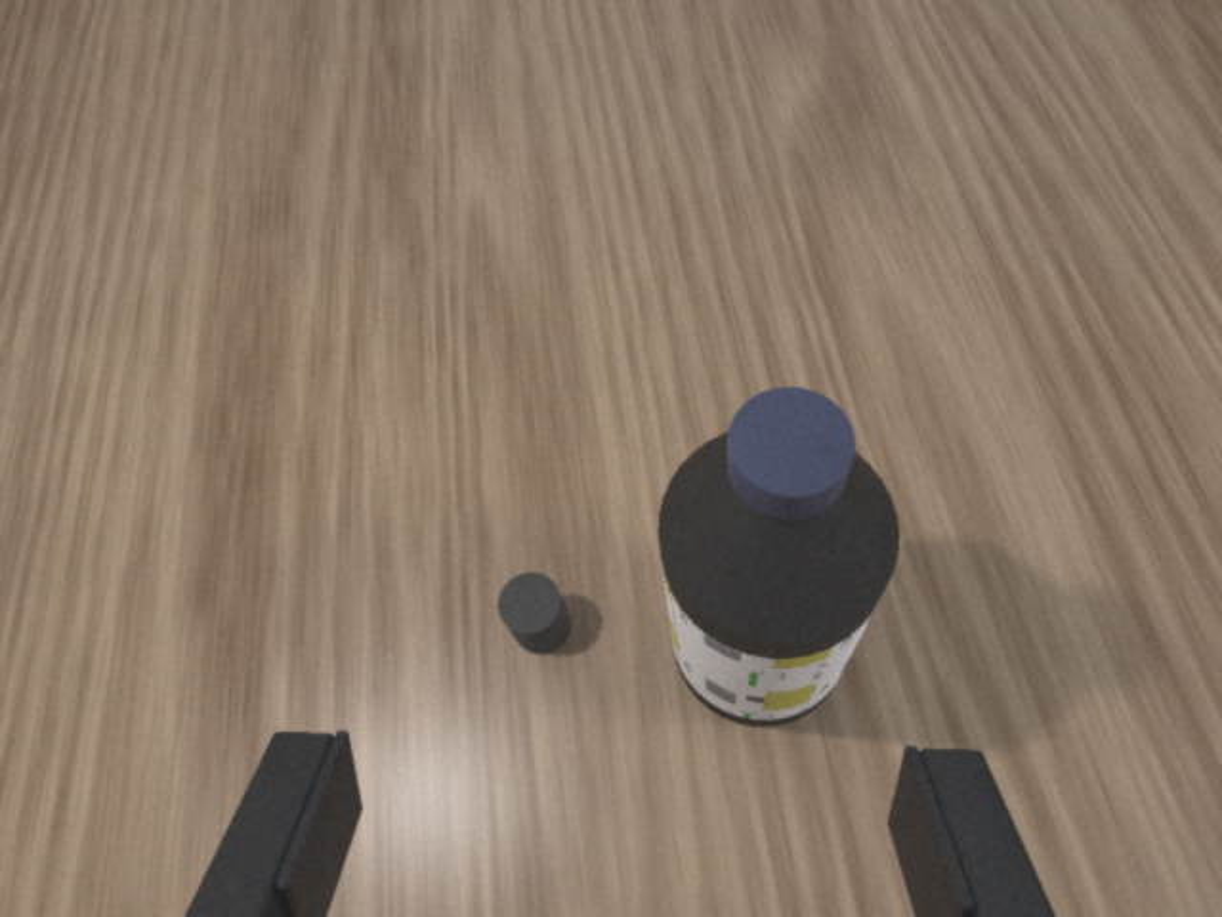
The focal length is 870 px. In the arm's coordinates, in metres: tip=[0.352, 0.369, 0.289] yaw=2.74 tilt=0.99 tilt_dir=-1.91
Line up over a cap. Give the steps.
Cap: at (535, 612)
Where the gripper would land if lowered vertically: (678, 866)
Offset right in the image ~ -0.055 m
Offset up in the image ~ 0.088 m
Image right, in the arm's axes = (cos(yaw), sin(yaw)) = (cos(2.74), sin(2.74)) = (-0.920, 0.391)
Image up, in the arm's axes = (-sin(yaw), cos(yaw)) = (-0.391, -0.920)
Move = offset right * image right + offset up * image up = -0.055 * (-0.920, 0.391) + 0.088 * (-0.391, -0.920) = (0.016, -0.102) m
New position = tip + move = (0.352, 0.369) + (0.016, -0.102) = (0.368, 0.267) m
Distance to move = sqrt(0.016**2 + (-0.102)**2) = 0.103 m
Lined up to begin with (within 0.02 m)? 0.103 >= 0.02, so no
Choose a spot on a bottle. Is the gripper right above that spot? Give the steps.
Bottle: at (774, 556)
Where the gripper would land if lowered vertically: (678, 866)
Offset right in the image ~ 0.029 m
Offset up in the image ~ 0.067 m
Image right, in the arm's axes = (cos(yaw), sin(yaw)) = (cos(2.74), sin(2.74)) = (-0.920, 0.391)
Image up, in the arm's axes = (-sin(yaw), cos(yaw)) = (-0.391, -0.920)
Move = offset right * image right + offset up * image up = 0.029 * (-0.920, 0.391) + 0.067 * (-0.391, -0.920) = (-0.053, -0.050) m
New position = tip + move = (0.352, 0.369) + (-0.053, -0.050) = (0.299, 0.319) m
Distance to move = sqrt((-0.053)**2 + (-0.050)**2) = 0.073 m
Lined up (within 0.02 m)? 0.073 >= 0.02, so no
